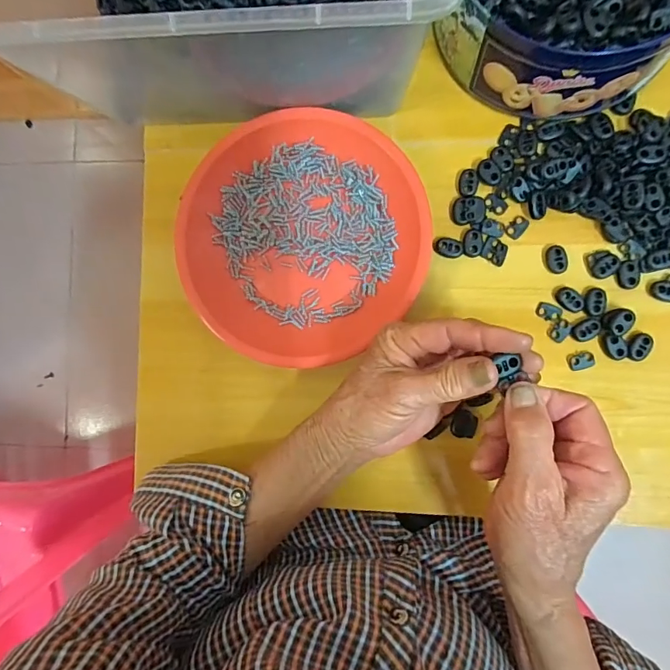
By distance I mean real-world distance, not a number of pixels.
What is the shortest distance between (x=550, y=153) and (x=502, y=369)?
195 millimetres

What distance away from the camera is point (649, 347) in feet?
1.078

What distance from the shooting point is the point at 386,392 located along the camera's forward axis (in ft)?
0.878

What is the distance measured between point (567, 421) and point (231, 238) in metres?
0.277

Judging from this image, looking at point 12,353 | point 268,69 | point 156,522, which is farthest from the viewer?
point 12,353

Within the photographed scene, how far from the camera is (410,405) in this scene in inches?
10.47

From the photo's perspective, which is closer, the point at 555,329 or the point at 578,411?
the point at 578,411

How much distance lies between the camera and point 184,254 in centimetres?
34.6

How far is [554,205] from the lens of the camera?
1.093 feet

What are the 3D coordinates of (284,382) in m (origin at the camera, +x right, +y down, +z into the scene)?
(-0.042, 0.040, 0.364)

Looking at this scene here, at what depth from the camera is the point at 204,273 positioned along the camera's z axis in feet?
1.158

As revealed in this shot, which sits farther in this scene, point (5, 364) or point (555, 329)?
point (5, 364)

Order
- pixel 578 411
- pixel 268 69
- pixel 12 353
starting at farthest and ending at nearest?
pixel 12 353 > pixel 268 69 > pixel 578 411

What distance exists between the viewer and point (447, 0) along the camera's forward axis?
213 mm

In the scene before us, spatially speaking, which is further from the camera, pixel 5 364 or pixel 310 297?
pixel 5 364

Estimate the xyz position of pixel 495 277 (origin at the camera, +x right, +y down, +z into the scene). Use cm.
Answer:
(12.7, -4.6, 34.7)

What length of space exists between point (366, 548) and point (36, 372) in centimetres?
85.1

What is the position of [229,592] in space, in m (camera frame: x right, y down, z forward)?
(-0.077, 0.188, 0.319)

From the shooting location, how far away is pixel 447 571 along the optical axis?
339 millimetres

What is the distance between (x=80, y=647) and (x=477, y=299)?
0.334 m

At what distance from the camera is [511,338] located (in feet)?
0.822

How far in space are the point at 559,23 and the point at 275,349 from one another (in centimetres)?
28.8

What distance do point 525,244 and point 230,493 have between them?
0.958 feet
